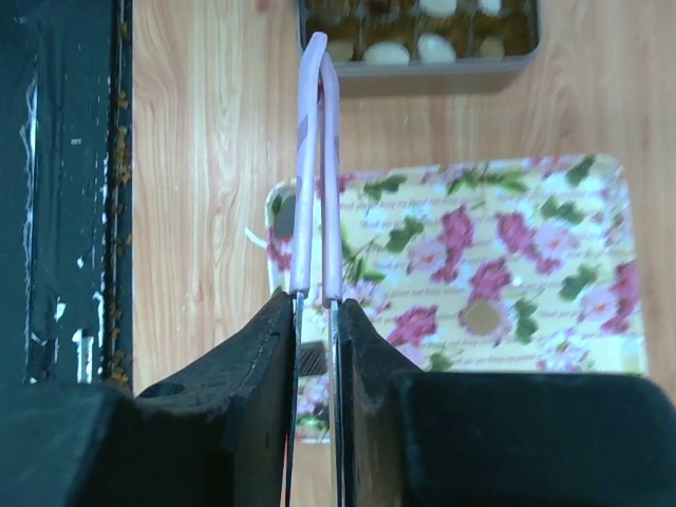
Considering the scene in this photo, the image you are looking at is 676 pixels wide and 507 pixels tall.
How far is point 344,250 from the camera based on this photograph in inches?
14.95

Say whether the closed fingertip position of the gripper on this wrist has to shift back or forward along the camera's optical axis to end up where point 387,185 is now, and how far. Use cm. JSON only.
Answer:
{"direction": "forward", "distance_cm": 23.3}

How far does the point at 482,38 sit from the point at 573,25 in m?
0.091

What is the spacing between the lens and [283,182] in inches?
15.03

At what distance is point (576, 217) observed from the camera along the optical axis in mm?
382

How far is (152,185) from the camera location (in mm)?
387

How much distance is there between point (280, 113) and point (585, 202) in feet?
0.886

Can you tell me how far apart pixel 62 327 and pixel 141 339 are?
6.8 centimetres

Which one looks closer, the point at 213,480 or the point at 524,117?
the point at 213,480

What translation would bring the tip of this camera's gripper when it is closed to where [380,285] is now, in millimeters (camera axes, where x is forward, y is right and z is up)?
(229, 43, -10)

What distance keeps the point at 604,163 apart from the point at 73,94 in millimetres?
454

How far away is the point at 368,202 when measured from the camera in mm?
382

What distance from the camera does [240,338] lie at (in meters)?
0.107

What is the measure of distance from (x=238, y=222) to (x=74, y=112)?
0.567ft

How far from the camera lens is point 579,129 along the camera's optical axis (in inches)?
15.30

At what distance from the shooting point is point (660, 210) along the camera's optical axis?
38.6cm

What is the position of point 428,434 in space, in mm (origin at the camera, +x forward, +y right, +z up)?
(35, 7, -14)

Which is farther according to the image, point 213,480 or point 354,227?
point 354,227

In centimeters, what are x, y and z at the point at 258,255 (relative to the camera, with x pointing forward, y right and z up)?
(38.3, -6.8, -0.1)

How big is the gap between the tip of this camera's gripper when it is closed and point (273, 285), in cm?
22.4

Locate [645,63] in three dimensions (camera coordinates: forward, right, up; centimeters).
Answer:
(39.1, 26.7, 16.4)

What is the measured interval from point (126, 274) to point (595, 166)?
412 millimetres

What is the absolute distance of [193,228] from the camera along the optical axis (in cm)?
38.4

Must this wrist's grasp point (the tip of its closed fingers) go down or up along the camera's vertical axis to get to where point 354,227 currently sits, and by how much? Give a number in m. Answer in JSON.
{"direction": "up", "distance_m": 0.039}
